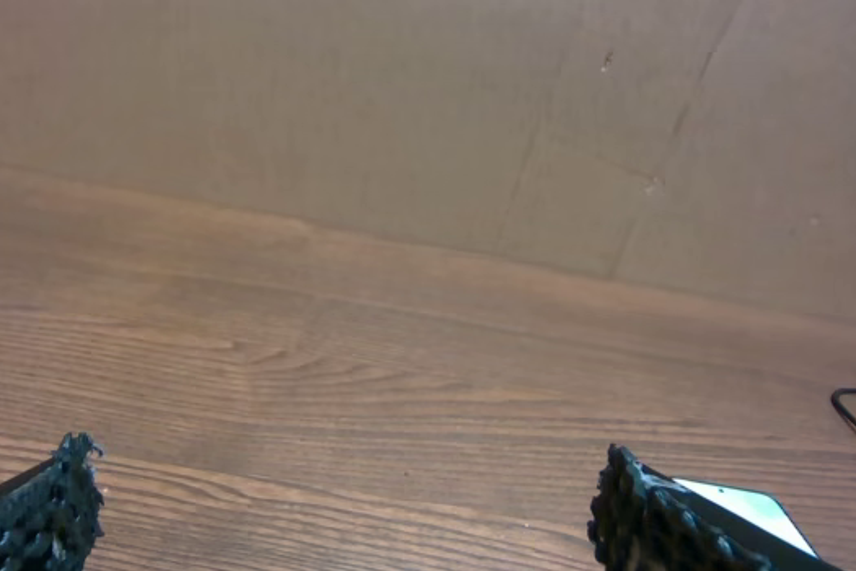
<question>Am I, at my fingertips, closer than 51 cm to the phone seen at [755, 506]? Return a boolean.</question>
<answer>true</answer>
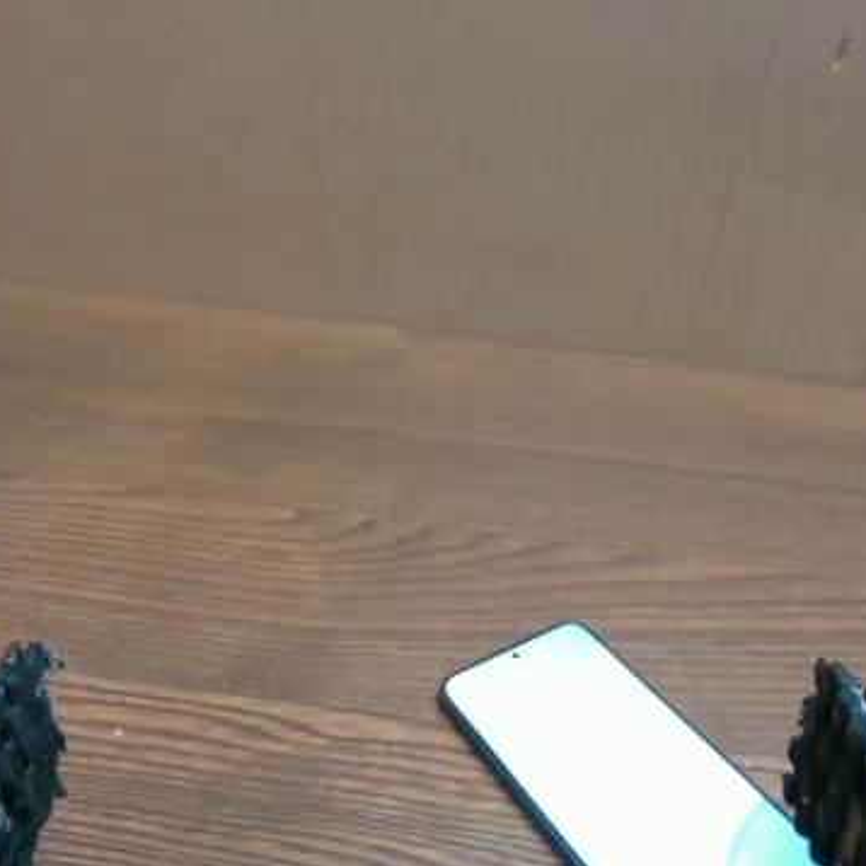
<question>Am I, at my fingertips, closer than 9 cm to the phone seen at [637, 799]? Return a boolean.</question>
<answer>false</answer>
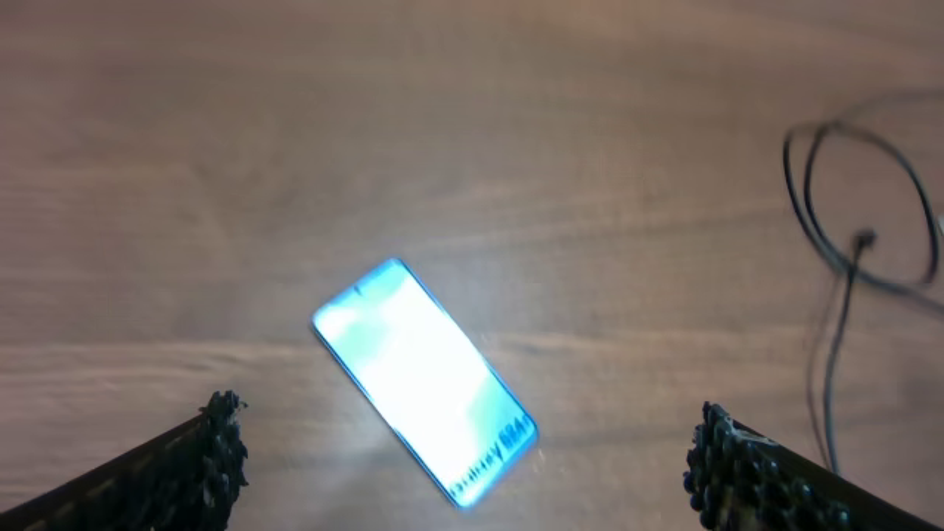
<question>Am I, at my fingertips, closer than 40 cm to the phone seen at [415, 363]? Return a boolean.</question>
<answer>true</answer>
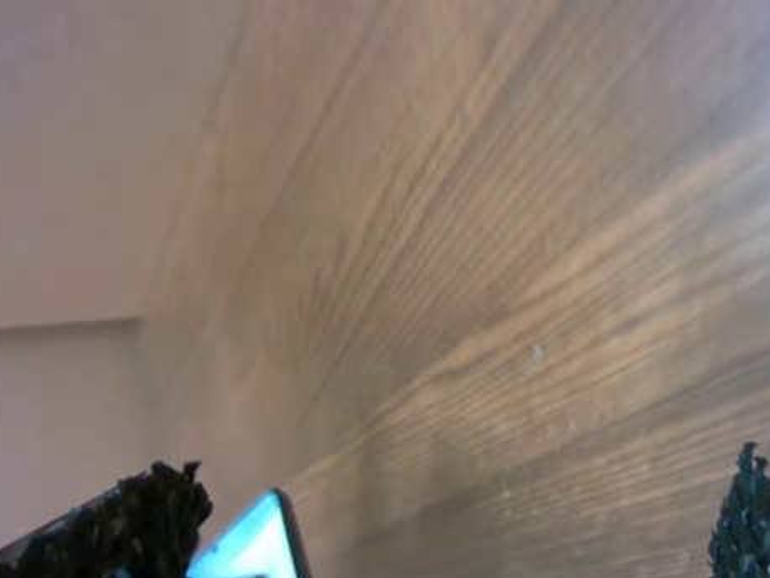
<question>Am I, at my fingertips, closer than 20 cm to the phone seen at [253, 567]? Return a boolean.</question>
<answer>true</answer>
